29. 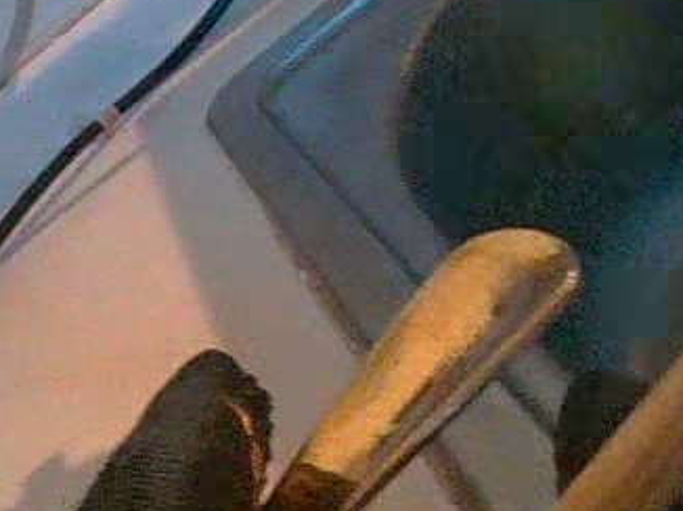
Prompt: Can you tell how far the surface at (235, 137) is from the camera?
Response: ~31.4 cm

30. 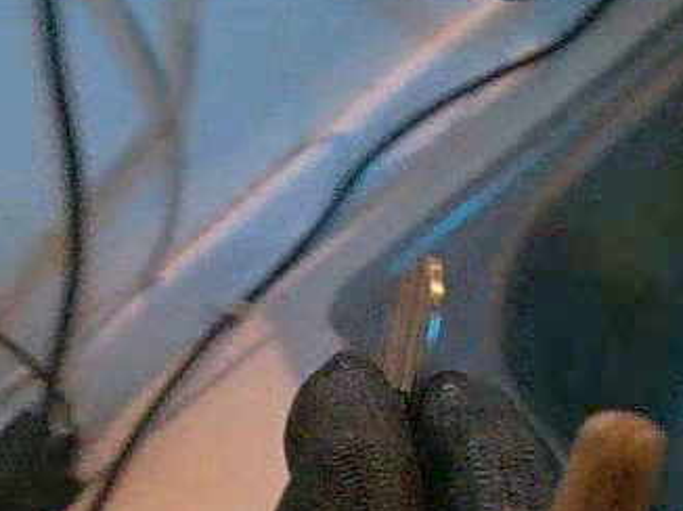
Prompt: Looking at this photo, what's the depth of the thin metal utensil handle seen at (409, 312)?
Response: ~10.2 cm

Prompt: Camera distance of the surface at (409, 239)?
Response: ~39.6 cm

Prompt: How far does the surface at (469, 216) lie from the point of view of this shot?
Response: ~38.5 cm

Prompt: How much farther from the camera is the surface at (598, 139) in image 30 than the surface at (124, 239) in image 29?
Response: 6.4 cm

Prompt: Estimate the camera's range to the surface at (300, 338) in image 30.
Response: ~39.3 cm

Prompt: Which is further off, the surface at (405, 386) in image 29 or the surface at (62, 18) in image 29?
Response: The surface at (62, 18) in image 29

